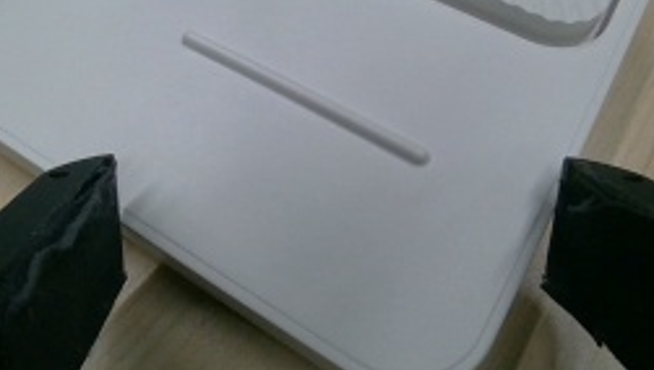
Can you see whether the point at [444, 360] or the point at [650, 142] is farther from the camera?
the point at [650, 142]
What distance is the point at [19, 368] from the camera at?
6.2 cm
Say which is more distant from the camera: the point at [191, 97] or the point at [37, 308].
the point at [191, 97]
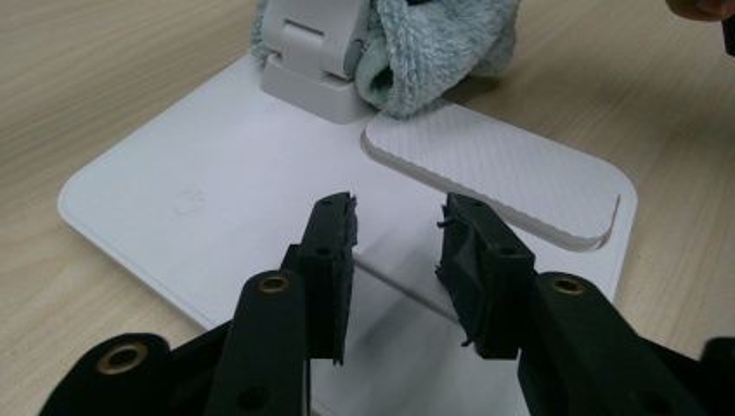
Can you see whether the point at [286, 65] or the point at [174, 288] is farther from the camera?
the point at [286, 65]
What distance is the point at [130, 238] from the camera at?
12.4 cm
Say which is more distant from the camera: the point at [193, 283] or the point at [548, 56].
the point at [548, 56]
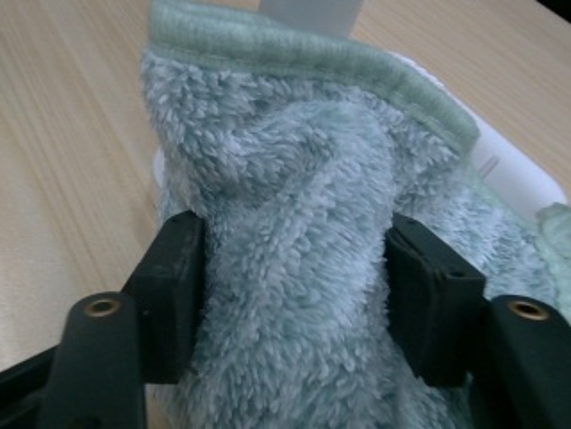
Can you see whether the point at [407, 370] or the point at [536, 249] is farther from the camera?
the point at [536, 249]
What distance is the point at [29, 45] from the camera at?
16.1 cm
